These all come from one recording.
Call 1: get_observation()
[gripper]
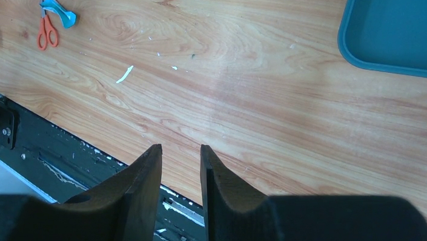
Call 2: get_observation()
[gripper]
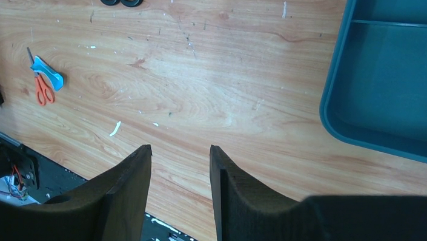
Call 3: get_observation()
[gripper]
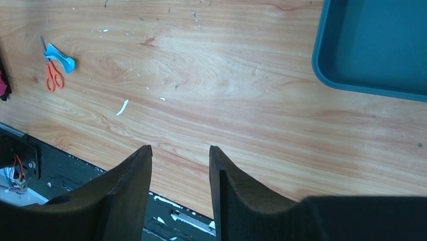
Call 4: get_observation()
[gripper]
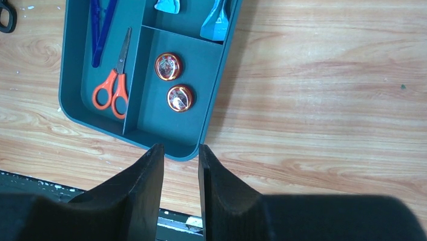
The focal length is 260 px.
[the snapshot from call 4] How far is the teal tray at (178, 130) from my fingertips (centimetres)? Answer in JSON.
{"estimate_cm": 11}
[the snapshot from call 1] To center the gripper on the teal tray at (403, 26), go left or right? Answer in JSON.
{"estimate": "right"}
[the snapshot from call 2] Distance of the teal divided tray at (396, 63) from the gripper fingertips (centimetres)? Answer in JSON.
{"estimate_cm": 16}
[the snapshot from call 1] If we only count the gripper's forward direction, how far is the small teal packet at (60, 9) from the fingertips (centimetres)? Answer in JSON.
{"estimate_cm": 25}
